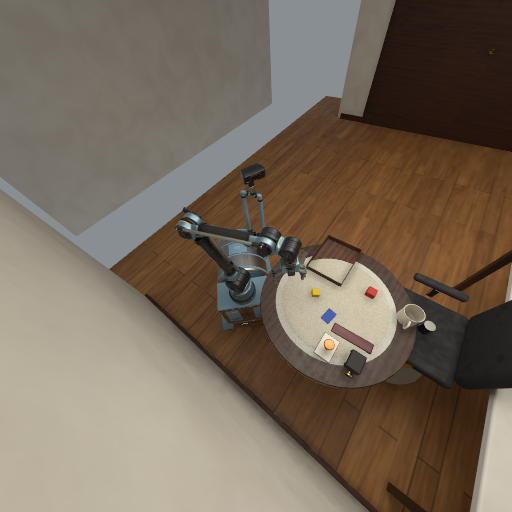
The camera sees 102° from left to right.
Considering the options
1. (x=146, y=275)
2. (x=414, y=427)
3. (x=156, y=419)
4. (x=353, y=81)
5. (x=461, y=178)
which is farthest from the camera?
(x=353, y=81)

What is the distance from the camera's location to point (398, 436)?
4.795 ft

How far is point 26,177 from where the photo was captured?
2331mm

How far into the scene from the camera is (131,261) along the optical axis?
2618 millimetres

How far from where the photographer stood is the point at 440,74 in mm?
2956

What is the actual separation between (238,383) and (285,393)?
0.391m

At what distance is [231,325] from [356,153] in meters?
3.401

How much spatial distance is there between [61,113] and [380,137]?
4.616 m

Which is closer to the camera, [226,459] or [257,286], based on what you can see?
[226,459]

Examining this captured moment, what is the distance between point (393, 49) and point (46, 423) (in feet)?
16.042

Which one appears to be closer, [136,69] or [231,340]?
[231,340]

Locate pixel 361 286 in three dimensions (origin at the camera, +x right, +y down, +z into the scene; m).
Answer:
(0.660, 0.191, 1.285)

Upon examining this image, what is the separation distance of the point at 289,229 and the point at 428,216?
1710mm

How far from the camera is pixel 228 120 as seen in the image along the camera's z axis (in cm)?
416.3

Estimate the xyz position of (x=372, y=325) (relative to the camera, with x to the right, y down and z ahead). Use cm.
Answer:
(65.3, 38.9, 115.0)

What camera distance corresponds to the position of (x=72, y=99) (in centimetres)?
233.3

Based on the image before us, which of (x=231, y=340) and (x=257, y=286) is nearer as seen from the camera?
(x=257, y=286)

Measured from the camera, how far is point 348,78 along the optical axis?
3.674m

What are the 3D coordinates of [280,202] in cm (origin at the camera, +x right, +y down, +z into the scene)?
(35.2, -76.9, 295.3)

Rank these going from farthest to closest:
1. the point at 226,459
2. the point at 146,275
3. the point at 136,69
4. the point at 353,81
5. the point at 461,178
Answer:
the point at 353,81, the point at 461,178, the point at 136,69, the point at 146,275, the point at 226,459

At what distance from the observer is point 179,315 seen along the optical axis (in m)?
2.142

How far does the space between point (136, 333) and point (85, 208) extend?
312.7cm

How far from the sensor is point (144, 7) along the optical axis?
2450 millimetres
